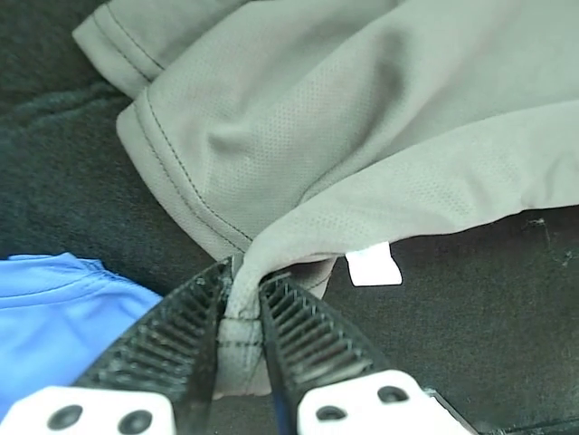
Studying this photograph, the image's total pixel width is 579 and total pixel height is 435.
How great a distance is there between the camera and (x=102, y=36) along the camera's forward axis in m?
0.18

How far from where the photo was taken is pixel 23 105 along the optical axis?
19.2 centimetres

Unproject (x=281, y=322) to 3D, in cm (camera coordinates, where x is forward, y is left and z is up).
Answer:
(10.3, -0.1, -2.8)

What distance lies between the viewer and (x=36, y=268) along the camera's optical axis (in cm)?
20.8

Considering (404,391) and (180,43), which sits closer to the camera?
(404,391)

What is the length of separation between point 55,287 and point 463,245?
0.22m

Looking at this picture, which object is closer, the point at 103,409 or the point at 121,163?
the point at 103,409

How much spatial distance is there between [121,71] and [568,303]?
0.27 meters

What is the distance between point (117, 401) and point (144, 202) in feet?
0.47

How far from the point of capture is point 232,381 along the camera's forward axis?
0.367 feet

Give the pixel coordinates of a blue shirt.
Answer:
[54,318]

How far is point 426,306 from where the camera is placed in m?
0.24

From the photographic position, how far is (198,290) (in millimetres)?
114

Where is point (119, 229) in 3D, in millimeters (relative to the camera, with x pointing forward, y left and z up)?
(210, 81, -10)

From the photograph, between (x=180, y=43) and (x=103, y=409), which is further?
(x=180, y=43)

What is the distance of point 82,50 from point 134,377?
0.15 meters

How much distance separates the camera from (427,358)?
250mm

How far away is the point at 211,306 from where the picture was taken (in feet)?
0.36
